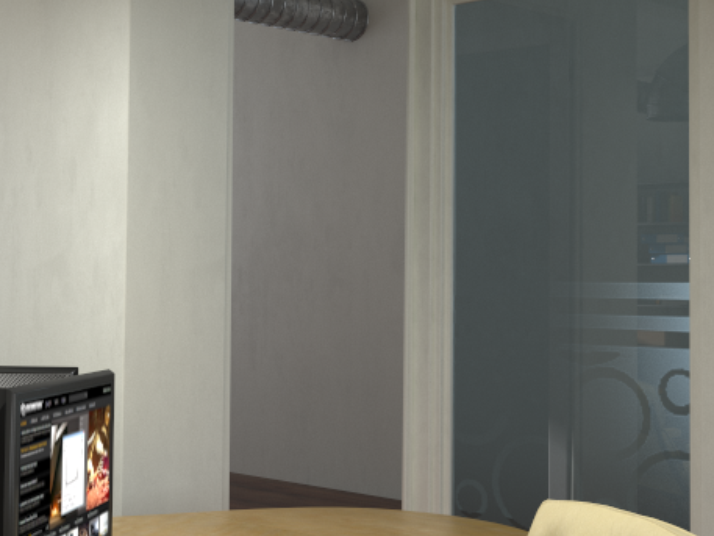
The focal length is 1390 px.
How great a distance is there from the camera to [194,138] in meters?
5.61

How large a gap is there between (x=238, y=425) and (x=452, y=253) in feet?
17.4

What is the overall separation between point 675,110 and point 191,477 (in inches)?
97.2

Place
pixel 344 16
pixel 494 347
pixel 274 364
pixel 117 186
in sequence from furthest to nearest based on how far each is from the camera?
pixel 274 364, pixel 344 16, pixel 494 347, pixel 117 186

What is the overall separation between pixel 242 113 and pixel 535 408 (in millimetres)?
5860

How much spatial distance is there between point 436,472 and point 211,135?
1.99 m

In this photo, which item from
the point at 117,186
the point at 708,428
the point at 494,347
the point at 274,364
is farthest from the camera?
the point at 274,364

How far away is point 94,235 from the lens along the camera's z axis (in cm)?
546

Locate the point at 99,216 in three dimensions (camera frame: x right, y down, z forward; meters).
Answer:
(-1.02, -0.20, 5.44)

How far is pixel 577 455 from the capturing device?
6.20 m

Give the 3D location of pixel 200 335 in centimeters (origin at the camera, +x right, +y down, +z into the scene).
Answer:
(-64, 27, 563)

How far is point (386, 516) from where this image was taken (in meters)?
4.93

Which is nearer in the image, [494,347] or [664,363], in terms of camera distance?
[664,363]

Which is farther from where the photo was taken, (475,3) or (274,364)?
(274,364)

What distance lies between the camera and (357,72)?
1079cm

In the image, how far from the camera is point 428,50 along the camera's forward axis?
6656 millimetres

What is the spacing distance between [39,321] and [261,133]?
234 inches

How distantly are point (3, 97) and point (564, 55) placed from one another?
246 cm

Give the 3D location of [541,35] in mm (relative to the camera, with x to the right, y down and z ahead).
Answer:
(798, -1035, 6351)

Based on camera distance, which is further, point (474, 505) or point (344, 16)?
point (344, 16)

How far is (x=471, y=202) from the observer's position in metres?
6.58

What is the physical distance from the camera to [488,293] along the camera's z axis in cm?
651

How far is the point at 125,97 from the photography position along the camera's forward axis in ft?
17.6
